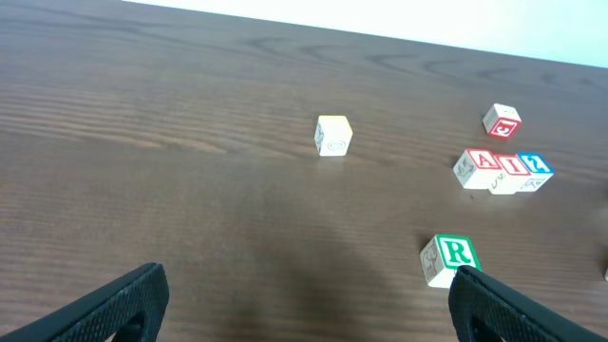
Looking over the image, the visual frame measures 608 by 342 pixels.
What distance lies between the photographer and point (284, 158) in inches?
12.46

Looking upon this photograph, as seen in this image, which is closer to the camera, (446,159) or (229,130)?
(229,130)

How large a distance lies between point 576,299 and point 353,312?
7.65 inches

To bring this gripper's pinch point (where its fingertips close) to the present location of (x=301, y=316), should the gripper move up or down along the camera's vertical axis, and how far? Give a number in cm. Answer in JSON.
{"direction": "down", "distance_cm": 6.7}

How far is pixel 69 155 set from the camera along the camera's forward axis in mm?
277

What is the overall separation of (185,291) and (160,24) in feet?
1.426

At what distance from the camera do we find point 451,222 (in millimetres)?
292

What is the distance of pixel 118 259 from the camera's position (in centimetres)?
22.0

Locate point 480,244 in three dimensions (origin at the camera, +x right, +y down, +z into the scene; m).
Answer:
(0.158, 0.066, 0.279)

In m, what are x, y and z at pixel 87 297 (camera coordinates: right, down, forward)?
(-0.050, 0.029, 0.069)

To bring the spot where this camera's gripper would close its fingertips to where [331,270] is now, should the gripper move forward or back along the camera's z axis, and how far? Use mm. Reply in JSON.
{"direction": "forward", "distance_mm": 145}

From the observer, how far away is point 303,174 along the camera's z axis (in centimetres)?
30.5

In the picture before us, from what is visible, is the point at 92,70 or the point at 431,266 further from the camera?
the point at 92,70

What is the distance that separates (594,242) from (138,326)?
39.8 centimetres

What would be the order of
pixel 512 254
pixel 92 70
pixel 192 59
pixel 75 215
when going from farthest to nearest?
pixel 192 59, pixel 92 70, pixel 512 254, pixel 75 215

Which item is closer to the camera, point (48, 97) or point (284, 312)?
point (284, 312)

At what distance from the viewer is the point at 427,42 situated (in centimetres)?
61.9

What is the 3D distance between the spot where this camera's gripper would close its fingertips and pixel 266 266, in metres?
0.148

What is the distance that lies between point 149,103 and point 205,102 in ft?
0.197

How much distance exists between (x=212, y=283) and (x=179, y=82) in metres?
0.264

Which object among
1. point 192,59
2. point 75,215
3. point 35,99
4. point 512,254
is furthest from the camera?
point 192,59

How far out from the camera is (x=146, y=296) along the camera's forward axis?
8.5 cm

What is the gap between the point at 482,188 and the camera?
12.98 inches

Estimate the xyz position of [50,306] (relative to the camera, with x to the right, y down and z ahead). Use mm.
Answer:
(-163, 86, 194)

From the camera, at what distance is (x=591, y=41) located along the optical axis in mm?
634

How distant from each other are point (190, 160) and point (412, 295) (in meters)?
0.228

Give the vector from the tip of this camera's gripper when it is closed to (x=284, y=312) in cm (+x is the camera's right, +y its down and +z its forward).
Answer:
(-1.4, 6.4, 11.8)
